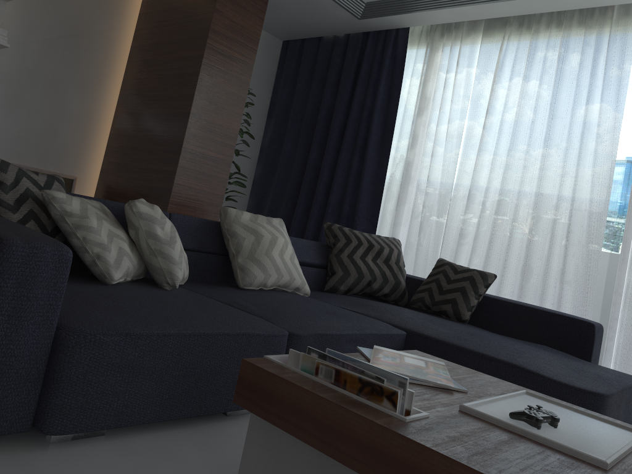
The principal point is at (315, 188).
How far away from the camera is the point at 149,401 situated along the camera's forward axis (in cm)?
153

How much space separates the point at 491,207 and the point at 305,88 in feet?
7.43

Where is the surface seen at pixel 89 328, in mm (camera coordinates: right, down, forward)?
(-587, 363, 1412)

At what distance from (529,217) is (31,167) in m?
3.69

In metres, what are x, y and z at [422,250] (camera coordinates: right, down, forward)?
(0.84, 0.49, 4.31)

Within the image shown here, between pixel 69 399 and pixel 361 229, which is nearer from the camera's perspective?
pixel 69 399

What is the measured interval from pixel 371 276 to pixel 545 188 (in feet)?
4.66

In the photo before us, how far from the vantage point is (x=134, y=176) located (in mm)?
4054

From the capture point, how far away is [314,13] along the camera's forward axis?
4835 millimetres

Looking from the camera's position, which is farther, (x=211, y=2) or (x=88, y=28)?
(x=88, y=28)

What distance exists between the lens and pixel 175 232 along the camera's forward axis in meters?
2.29

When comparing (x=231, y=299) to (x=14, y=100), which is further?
(x=14, y=100)

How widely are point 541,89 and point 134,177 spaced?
305cm

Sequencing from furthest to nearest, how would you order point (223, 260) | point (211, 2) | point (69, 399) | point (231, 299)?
point (211, 2)
point (223, 260)
point (231, 299)
point (69, 399)

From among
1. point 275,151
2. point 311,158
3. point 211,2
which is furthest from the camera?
point 275,151

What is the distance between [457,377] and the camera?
1548 millimetres

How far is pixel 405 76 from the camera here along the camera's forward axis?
4742mm

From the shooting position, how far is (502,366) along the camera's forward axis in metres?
2.30

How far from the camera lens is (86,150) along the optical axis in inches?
174

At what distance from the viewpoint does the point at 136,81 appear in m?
4.32

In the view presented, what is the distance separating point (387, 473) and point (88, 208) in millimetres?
1495

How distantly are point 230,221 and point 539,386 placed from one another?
1570mm

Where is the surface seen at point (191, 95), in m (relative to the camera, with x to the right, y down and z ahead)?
(-0.86, -0.64, 3.79)
